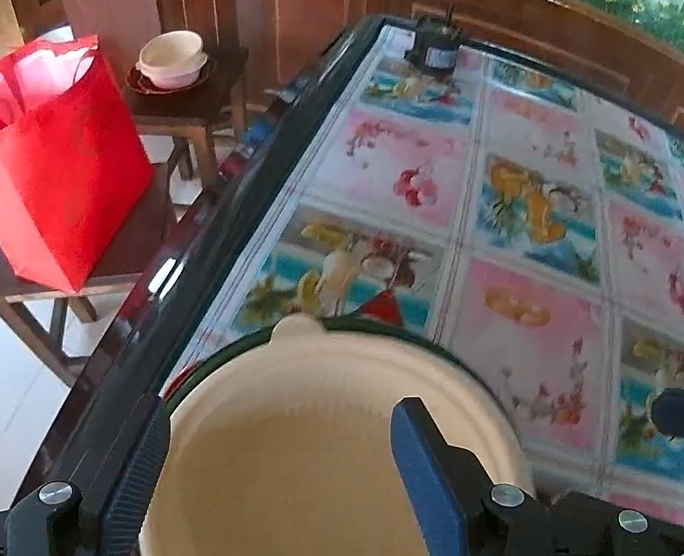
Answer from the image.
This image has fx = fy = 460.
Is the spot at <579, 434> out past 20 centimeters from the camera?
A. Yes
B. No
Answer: A
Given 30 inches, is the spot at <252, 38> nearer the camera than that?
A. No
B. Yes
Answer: A
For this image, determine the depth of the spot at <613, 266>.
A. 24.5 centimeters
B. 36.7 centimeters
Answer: B
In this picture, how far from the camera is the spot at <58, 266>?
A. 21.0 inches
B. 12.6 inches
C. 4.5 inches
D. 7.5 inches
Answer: A
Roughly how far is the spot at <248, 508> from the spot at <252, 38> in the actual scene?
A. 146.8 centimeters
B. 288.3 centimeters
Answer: A
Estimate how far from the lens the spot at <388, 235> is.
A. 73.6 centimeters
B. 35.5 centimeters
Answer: B
